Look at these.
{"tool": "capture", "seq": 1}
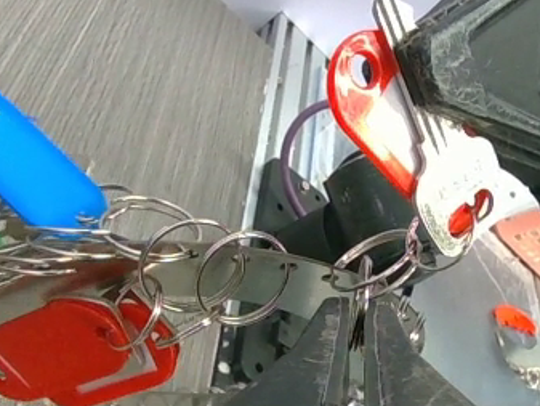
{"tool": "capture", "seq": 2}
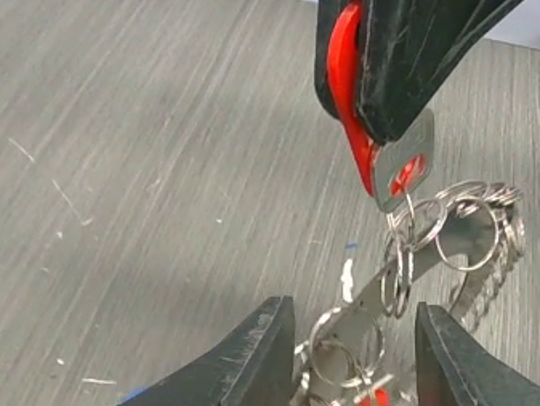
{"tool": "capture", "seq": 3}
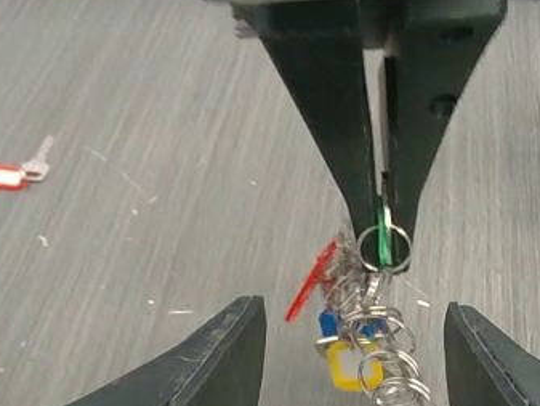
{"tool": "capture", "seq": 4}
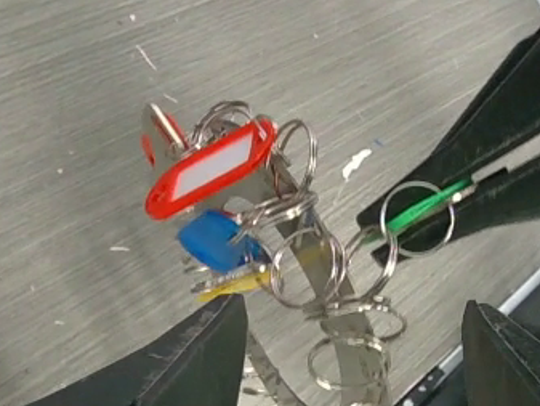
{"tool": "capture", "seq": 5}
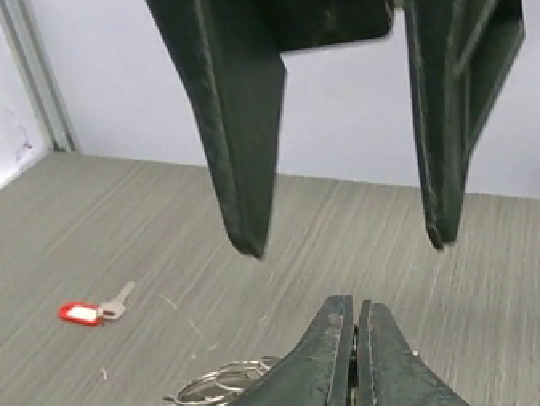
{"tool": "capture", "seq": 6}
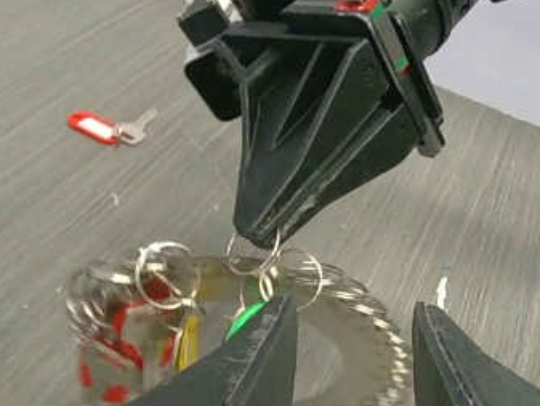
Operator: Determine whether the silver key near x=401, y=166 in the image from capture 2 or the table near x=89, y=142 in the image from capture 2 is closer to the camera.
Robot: the silver key
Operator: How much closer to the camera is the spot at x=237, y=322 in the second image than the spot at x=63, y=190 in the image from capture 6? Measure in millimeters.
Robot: 115 mm
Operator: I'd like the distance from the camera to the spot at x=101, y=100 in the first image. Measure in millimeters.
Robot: 429 mm
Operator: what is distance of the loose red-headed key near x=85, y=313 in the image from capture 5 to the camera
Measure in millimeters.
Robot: 593 mm
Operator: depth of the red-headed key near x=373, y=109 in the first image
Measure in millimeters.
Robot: 116 mm
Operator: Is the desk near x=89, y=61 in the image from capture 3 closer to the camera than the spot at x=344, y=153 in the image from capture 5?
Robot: yes
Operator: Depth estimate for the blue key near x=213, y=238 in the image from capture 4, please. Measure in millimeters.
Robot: 193 mm
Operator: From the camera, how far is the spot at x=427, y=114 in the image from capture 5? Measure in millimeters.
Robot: 141 mm
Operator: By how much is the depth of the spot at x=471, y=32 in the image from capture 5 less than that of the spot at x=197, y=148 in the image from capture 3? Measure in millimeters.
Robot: 404 mm
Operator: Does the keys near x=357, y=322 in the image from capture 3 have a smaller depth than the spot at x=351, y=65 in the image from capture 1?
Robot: no
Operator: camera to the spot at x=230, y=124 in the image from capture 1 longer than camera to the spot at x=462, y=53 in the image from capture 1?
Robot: yes
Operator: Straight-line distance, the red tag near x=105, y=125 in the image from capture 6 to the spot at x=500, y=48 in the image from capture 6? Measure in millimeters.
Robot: 413 mm
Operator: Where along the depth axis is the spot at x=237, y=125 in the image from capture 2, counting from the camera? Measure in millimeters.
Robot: 470 mm
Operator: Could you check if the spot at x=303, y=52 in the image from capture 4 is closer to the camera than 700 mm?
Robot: yes
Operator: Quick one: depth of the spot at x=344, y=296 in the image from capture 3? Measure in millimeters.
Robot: 230 mm
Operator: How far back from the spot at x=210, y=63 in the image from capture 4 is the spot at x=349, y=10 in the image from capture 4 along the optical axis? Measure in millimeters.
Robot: 61 mm
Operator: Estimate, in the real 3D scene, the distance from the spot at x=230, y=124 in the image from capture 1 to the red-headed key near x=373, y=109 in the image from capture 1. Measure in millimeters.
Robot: 409 mm
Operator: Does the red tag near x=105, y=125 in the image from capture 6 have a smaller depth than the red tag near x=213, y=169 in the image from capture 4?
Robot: no
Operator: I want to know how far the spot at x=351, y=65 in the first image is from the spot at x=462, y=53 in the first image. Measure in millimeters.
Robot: 22 mm
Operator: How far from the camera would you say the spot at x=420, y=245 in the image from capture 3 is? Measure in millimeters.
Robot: 456 mm
